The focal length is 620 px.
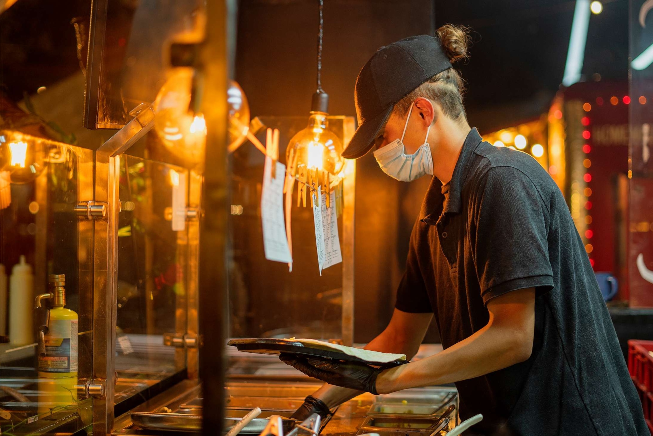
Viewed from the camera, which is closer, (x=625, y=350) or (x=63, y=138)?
(x=63, y=138)

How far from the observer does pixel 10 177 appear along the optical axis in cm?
184

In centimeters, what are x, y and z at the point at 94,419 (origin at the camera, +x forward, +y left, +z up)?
(178, 66, -58)

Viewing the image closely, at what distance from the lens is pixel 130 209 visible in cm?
210

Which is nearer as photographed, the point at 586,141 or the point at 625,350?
the point at 625,350

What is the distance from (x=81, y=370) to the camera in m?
1.79

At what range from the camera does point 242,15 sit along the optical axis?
325 centimetres

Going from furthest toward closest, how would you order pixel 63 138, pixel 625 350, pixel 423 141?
pixel 625 350 > pixel 63 138 > pixel 423 141

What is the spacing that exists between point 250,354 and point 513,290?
1731 mm

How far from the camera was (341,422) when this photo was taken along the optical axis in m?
1.99

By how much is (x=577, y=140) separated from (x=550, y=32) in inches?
51.9

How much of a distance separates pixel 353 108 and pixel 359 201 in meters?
0.47

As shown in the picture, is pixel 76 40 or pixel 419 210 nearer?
pixel 76 40

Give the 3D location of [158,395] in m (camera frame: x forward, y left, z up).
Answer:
(2.30, 0.62, -0.66)

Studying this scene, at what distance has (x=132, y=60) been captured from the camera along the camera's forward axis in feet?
5.71

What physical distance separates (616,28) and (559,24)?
0.68m

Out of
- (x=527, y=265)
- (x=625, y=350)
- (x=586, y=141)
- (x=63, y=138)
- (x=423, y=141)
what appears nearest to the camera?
(x=527, y=265)

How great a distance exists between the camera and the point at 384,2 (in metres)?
3.19

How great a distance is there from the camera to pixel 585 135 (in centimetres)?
562

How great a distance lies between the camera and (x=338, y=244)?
2.69 metres

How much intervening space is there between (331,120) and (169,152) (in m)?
0.73

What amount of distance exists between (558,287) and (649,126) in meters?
2.29

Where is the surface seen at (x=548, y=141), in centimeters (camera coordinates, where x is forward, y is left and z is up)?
(669, -243, 83)
